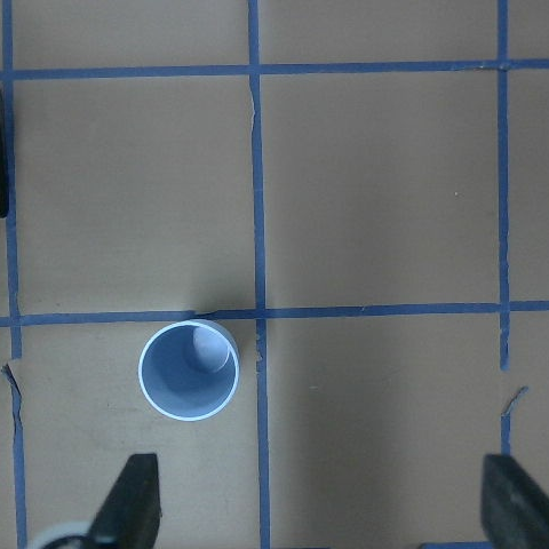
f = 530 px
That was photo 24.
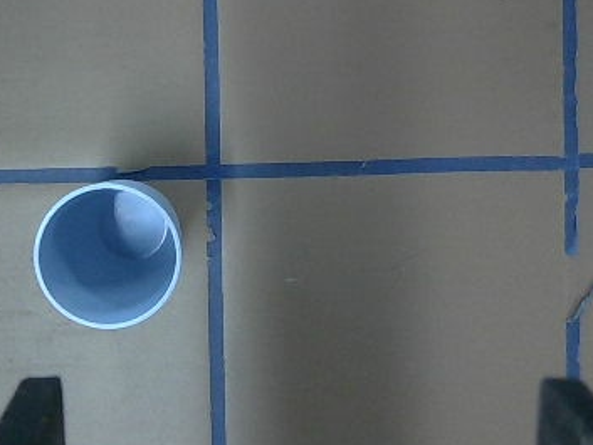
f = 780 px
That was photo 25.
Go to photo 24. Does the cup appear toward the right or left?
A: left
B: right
A
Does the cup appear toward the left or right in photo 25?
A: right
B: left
B
